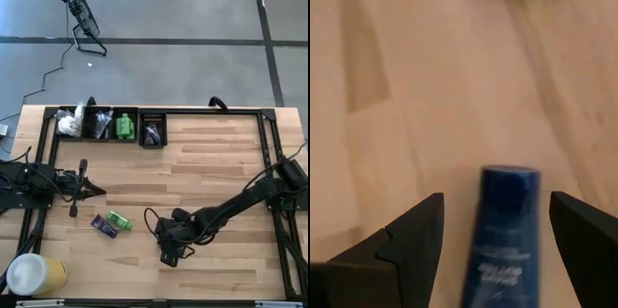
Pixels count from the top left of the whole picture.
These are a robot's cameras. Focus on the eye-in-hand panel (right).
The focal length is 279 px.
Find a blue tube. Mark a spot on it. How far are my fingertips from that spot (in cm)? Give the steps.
Where the fingertips would meet: at (502, 201), depth ≈ 10.9 cm
Blue tube: at (506, 233), depth ≈ 12.4 cm
Ahead = object depth - fingertip depth = 12.4 - 10.9 = 1.5 cm
Right of the fingertips ≈ 0.3 cm
Down from the fingertips ≈ 1.7 cm
Straight-line distance = √(ahead² + right² + down²) = √(1.5² + 0.3² + 1.7²) = 2.3 cm
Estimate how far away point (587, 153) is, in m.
0.143
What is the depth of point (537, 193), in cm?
13.9
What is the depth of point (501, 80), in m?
0.158
